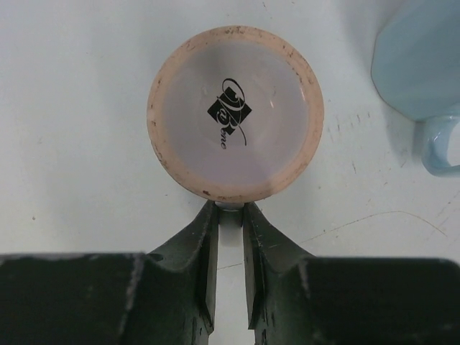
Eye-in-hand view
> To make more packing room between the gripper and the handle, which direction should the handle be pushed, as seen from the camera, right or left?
right
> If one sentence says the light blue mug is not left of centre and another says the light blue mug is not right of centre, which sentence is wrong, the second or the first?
the second
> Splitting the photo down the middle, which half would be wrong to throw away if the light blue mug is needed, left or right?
right
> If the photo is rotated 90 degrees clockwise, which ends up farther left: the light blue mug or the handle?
the handle
